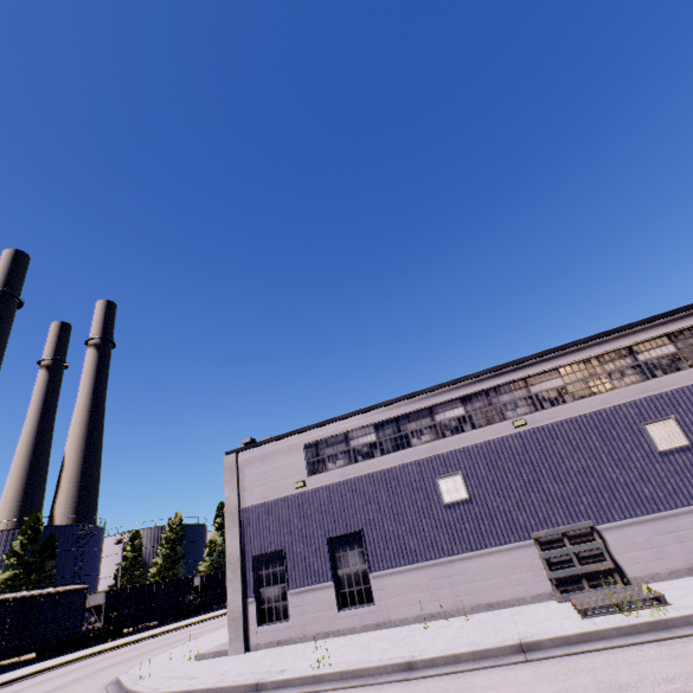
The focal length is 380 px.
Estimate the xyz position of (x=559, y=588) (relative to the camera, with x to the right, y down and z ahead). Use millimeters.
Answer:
(6630, 7554, 11794)

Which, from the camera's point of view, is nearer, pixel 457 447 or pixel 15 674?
pixel 457 447

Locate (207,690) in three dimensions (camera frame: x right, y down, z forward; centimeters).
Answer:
(-386, 962, 1070)

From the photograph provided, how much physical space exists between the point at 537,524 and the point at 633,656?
5.93 m

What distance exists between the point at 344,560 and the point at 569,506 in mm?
8481

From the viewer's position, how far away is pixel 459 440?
1502 cm

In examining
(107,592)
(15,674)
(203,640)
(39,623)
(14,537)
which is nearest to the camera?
(203,640)

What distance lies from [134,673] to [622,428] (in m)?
21.3

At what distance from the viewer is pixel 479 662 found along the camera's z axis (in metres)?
8.51

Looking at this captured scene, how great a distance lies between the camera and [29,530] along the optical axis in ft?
147

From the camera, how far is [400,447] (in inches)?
626

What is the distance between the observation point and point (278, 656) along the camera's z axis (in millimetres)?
12701

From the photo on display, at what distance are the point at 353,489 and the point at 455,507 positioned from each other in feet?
13.5

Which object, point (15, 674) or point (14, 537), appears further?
point (14, 537)

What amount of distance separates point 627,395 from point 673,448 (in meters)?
2.07

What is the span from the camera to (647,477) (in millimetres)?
12399

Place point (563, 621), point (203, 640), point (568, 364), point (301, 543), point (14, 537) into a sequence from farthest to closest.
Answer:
point (14, 537), point (203, 640), point (301, 543), point (568, 364), point (563, 621)

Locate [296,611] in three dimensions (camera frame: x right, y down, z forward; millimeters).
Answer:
(-1906, 10275, 14714)

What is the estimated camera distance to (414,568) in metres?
13.8

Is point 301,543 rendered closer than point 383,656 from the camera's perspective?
No

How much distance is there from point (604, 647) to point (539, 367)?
9226 millimetres

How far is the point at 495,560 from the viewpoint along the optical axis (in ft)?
42.7

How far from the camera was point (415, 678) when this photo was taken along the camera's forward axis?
28.2 ft
